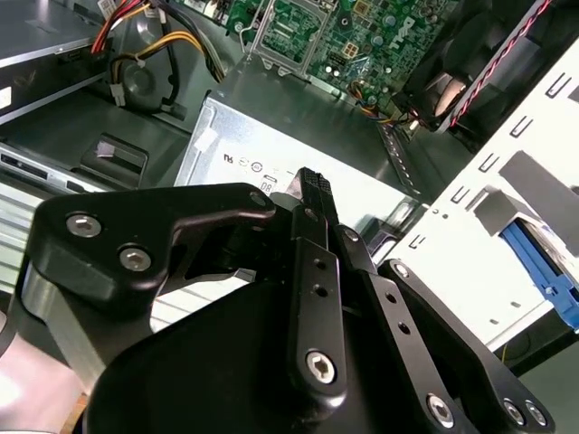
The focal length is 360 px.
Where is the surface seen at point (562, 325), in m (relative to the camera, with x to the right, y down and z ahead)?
(1.270, 0.515, 1.641)

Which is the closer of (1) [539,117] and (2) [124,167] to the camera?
(1) [539,117]

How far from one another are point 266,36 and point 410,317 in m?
0.267

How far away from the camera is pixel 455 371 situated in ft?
0.299

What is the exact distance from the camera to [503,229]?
0.359m

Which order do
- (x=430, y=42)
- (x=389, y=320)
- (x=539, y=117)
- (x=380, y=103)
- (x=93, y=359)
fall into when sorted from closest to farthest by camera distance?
(x=93, y=359)
(x=389, y=320)
(x=539, y=117)
(x=430, y=42)
(x=380, y=103)

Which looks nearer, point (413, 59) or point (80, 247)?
point (80, 247)

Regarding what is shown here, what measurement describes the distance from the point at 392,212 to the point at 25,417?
0.435 metres

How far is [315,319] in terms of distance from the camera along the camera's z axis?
0.240ft

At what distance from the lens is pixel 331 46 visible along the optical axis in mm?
298

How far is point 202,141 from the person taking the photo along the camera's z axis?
205 millimetres

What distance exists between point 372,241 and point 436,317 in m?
0.127

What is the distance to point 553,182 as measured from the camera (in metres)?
0.305

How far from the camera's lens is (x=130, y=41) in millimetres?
314

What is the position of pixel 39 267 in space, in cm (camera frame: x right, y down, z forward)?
(-4.8, 1.0, 6.8)

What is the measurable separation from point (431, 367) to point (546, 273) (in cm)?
29.6

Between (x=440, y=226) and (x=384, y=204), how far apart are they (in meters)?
0.034

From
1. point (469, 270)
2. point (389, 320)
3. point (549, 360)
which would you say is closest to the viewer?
point (389, 320)

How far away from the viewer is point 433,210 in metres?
0.204

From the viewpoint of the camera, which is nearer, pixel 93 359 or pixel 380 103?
pixel 93 359

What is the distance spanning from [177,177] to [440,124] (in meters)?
0.154

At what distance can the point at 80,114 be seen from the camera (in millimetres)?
298

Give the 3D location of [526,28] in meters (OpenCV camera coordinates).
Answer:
(0.104, -0.082, 0.155)
